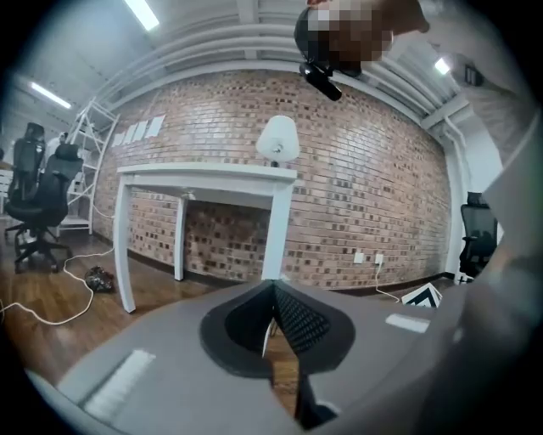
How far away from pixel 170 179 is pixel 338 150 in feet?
4.010

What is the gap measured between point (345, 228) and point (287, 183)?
0.860 m

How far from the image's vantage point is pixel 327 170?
38.63 inches

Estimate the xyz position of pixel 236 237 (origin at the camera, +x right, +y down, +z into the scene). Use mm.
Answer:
(-267, 154, 958)

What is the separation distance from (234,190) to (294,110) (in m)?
1.169

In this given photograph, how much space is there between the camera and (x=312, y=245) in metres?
0.968

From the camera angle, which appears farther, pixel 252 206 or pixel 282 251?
pixel 252 206

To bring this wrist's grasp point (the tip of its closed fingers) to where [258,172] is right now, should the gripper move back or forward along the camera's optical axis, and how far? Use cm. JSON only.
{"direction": "forward", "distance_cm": 22.9}

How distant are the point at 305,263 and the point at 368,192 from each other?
85.1cm

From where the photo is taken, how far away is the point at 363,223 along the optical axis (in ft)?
3.210

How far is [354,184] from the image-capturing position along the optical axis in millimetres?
983

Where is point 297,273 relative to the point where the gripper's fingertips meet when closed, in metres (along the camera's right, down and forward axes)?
(0.200, 0.397, 0.851)

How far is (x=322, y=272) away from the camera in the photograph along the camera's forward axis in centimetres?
96.5

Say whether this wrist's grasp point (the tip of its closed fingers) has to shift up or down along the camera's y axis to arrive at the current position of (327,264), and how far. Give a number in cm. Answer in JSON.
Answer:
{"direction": "down", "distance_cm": 33.4}

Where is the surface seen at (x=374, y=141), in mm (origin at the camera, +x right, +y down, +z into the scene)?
(1068, -786, 996)

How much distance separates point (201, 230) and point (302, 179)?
2.963 ft

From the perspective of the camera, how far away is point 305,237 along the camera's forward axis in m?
0.968

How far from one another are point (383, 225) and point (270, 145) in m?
1.221

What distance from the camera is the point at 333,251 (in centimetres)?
97.0

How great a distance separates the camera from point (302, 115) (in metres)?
0.990

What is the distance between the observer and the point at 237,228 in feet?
3.145

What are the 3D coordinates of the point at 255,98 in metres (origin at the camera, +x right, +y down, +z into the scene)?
(-0.152, -1.180, 0.992)

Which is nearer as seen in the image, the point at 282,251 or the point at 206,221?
the point at 282,251

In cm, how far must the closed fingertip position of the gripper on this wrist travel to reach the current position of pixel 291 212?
87.8

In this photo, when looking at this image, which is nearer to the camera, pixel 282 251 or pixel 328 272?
pixel 282 251
